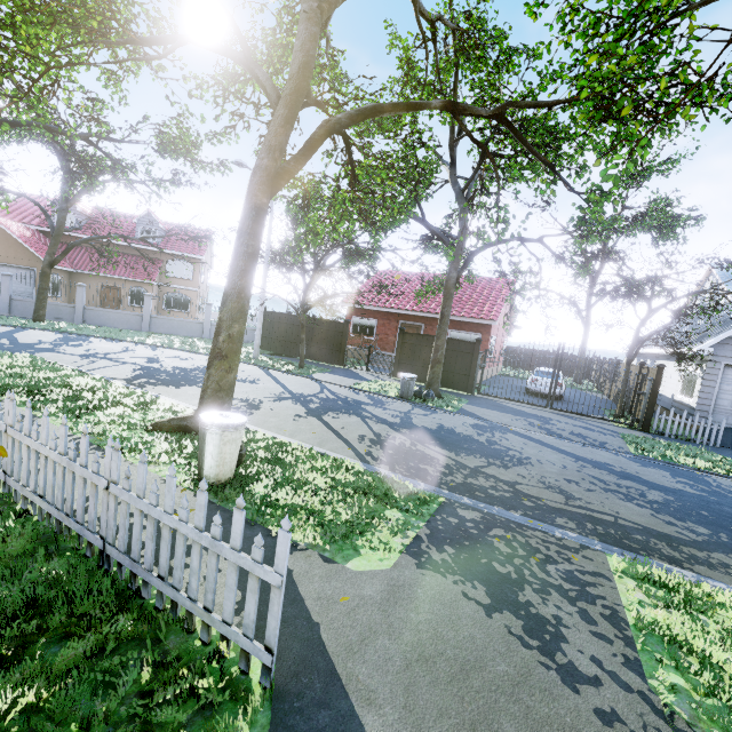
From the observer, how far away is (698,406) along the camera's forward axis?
14.8 m

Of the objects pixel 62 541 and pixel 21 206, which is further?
pixel 21 206

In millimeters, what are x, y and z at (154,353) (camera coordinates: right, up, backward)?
(-9459, 538, -16406)

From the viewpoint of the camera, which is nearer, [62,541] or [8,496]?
[62,541]

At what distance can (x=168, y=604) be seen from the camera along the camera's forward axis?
2.96 m

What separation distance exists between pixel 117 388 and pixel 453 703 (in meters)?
10.4

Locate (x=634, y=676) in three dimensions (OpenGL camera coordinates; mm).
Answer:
(2236, -2588, -3051)

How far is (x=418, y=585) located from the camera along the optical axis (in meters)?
3.77

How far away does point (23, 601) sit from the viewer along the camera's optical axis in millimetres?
2689

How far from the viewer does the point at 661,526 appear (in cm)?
626

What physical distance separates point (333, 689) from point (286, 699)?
33 centimetres

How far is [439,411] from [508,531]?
26.1ft

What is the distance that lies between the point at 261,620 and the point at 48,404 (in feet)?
23.3

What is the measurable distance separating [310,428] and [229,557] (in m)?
6.28

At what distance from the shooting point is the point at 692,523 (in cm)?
658

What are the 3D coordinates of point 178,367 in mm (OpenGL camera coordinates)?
(-7165, -66, -14023)

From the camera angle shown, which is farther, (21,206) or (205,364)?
(21,206)

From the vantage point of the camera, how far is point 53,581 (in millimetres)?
3006

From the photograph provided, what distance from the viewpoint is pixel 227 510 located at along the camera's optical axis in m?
4.60

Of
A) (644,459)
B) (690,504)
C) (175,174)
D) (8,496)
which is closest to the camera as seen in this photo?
(8,496)

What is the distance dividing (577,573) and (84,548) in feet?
17.9

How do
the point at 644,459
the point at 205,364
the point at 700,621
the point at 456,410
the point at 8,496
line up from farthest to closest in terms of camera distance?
the point at 205,364, the point at 456,410, the point at 644,459, the point at 8,496, the point at 700,621

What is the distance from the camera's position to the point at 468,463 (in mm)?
8000
